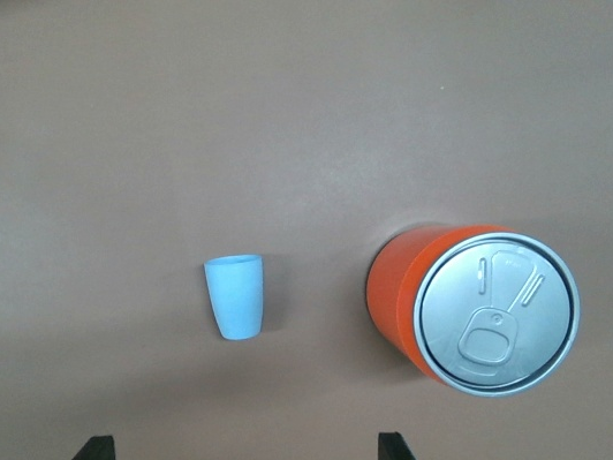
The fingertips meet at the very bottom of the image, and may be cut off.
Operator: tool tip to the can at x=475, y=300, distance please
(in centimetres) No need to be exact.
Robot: I estimate 35 cm.
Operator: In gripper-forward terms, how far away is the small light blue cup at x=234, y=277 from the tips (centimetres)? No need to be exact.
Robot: 41 cm or so.
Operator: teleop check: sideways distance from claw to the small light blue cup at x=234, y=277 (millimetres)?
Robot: It comes to 40 mm to the left.
